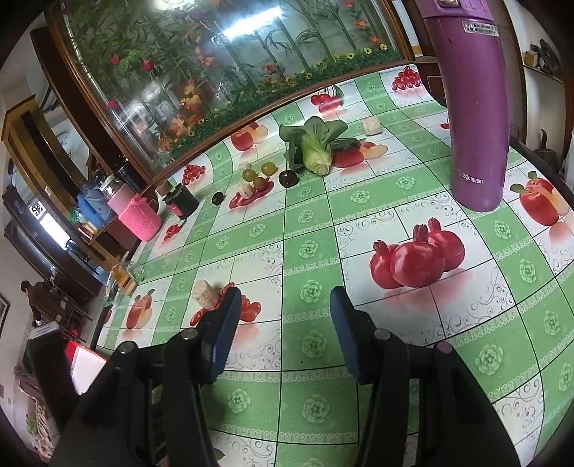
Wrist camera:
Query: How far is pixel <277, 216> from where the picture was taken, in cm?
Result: 28.5 cm.
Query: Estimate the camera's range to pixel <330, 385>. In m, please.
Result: 0.127 m.
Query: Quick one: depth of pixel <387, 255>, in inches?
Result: 6.9 in.
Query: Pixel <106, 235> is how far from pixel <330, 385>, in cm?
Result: 231.0 cm.
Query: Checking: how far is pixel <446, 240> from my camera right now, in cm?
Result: 15.5 cm.
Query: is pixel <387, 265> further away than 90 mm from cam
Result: Yes.
